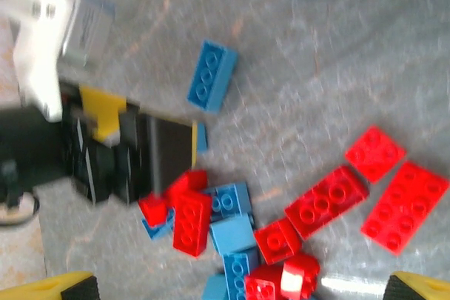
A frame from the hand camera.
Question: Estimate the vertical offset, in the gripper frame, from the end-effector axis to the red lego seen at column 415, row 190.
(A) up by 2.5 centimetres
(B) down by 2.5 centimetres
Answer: B

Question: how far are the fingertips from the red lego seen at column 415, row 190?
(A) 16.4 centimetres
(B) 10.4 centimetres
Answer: A

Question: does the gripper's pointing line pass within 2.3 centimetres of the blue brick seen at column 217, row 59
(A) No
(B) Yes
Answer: A

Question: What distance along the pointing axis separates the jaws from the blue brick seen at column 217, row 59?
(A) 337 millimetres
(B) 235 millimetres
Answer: B

